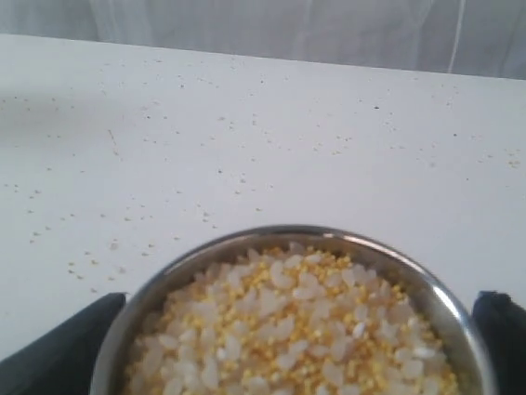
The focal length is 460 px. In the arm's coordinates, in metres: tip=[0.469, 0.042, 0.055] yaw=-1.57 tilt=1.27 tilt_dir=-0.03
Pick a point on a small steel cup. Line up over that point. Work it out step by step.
Small steel cup: pixel (453, 311)
Where the gripper would land: (302, 324)
Error right in the image ≈ 0.027 m
Error up in the image ≈ -0.017 m (measured parallel to the ground, though from here the point appears above the landing spot)
Image right, in the arm's axes = (cos(yaw), sin(yaw)) = (cos(-1.57), sin(-1.57)) = (0.001, -1.000)
Image up, in the arm's axes = (-sin(yaw), cos(yaw)) = (1.000, 0.001)
Move = error right × image right + error up × image up = 0.027 × (0.001, -1.000) + (-0.017) × (1.000, 0.001) = (-0.017, -0.027) m
Target = tip + move = (0.469, 0.042) + (-0.017, -0.027) = (0.452, 0.015) m
Length of the move = √((-0.017)² + (-0.027)²) = 0.032 m
Lined up already (within 0.02 m)? 0.032 ≥ 0.02, so no
